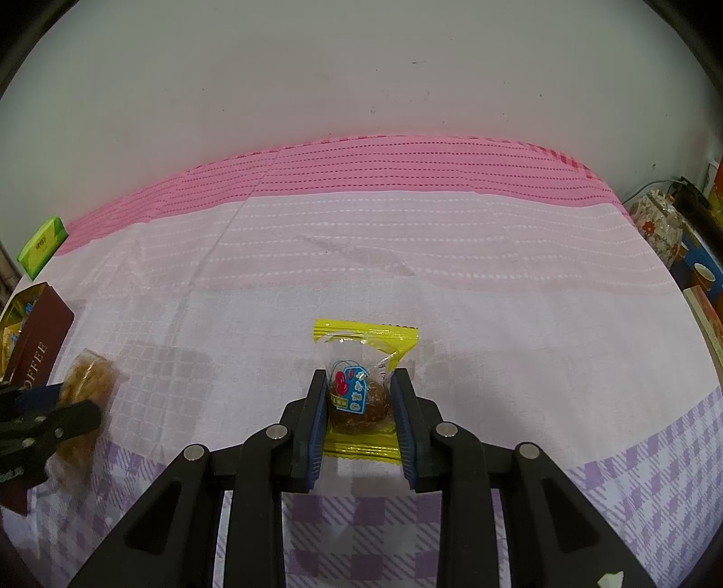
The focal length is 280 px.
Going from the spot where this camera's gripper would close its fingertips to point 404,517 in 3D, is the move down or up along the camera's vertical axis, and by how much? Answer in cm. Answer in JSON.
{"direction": "down", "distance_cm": 4.9}

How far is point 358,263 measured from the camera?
183 mm

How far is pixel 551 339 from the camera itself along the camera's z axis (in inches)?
5.35

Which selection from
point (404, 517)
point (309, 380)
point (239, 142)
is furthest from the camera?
point (239, 142)

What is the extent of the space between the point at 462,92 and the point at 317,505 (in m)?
0.451

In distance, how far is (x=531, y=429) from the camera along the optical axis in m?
0.106

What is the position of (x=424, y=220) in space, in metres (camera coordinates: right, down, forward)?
(0.052, -0.070, 0.213)

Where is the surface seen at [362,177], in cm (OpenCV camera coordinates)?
(0.1, -13.5, 26.7)

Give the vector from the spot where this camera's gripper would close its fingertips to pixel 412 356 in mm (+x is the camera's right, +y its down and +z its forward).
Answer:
(25, -12, 8)

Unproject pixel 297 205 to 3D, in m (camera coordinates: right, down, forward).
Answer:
(-0.058, -0.093, 0.238)

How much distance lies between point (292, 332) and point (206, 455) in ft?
0.304

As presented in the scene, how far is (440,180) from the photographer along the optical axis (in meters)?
0.260

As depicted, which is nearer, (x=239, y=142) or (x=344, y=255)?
(x=344, y=255)

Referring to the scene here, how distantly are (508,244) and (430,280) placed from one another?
8.1 centimetres

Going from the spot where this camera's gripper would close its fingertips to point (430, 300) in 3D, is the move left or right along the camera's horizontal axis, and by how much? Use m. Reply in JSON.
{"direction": "right", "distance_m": 0.040}

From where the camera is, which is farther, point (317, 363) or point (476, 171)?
point (476, 171)

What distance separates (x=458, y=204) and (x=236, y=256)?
0.637ft

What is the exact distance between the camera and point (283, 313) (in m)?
0.159

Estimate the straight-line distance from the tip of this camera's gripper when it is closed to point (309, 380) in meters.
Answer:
0.026

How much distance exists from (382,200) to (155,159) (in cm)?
40.6

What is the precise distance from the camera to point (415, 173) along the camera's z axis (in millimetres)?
268

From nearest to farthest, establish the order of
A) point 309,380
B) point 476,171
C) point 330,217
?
point 309,380, point 330,217, point 476,171

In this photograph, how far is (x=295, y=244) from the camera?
200 millimetres

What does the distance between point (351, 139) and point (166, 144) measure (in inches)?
11.99

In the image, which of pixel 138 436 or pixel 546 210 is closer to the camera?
pixel 138 436

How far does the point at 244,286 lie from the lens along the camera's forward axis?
175 mm

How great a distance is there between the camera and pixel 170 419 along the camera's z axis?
0.116 metres
